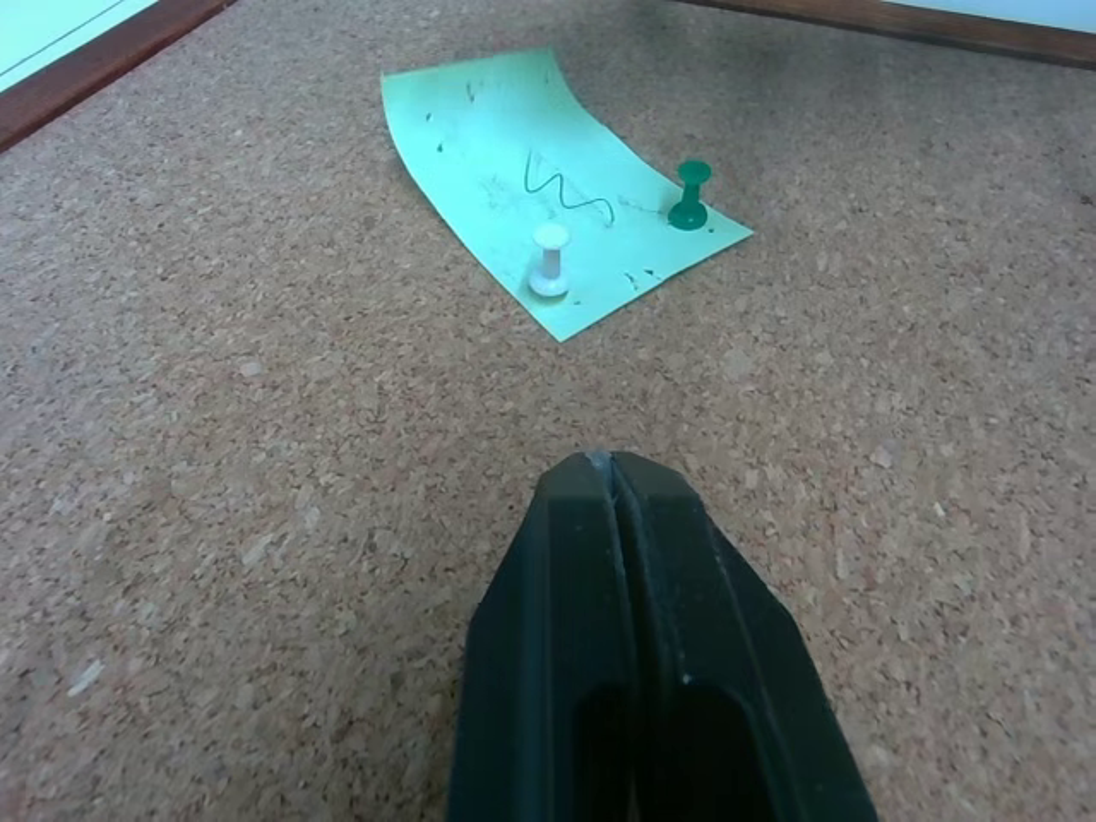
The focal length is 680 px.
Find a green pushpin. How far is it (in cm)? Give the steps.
Pixel: (689, 196)
Endpoints: (686, 230), (693, 160)
Span in pixels = √((693 - 686)² + (230 - 160)²) = 70 px
True span ≈ 1.4 cm
Distance from the camera = focal length × true span / span in pixels = 680 × 1.4 / 70 = 13.6 cm
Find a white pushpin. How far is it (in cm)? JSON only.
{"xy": [552, 262], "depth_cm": 12.6}
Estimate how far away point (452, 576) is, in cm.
9.8
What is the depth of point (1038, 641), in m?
0.093
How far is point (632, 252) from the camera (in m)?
0.139
